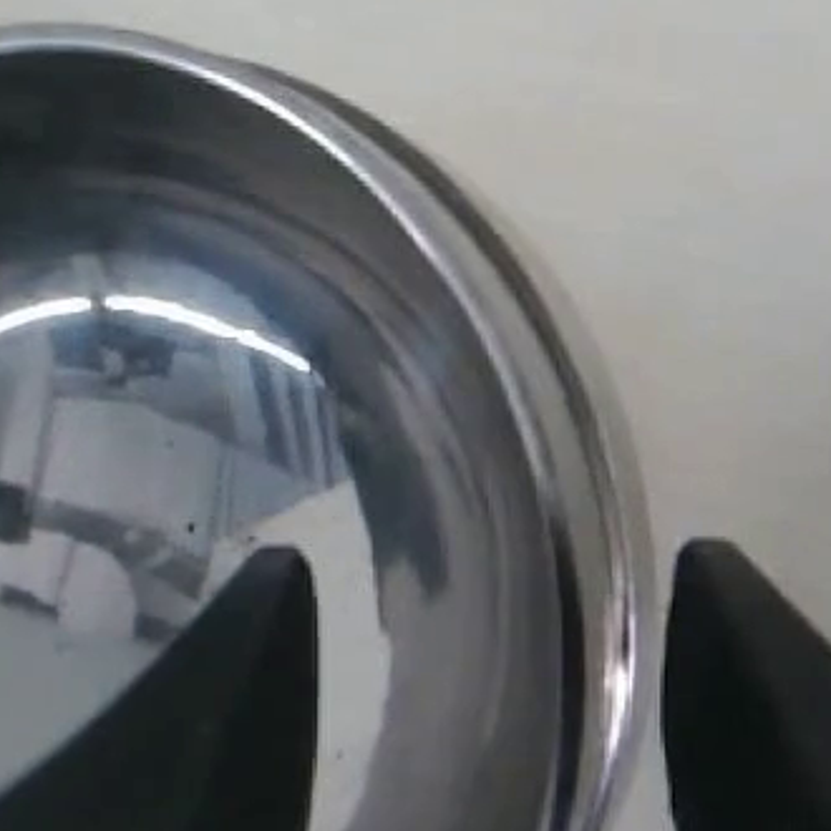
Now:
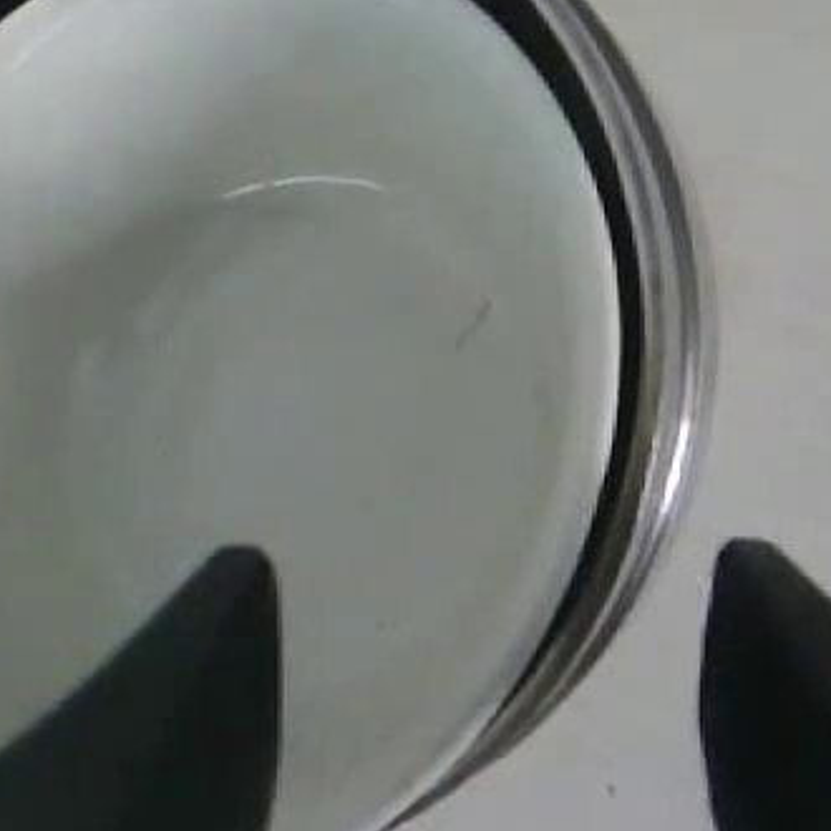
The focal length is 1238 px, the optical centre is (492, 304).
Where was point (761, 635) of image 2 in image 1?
on the gripper
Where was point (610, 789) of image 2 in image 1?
out of view
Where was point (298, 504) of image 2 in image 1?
hidden
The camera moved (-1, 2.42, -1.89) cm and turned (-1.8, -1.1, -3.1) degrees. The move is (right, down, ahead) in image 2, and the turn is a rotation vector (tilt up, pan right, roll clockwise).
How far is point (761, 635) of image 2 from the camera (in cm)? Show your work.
Same point in image 1: it moves with the camera, so can't triangulate
Depth by eye ≈ 9.9 cm
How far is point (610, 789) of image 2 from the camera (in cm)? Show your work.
Same point in image 1: out of view, so can't triangulate
Depth by eye ≈ 21.5 cm
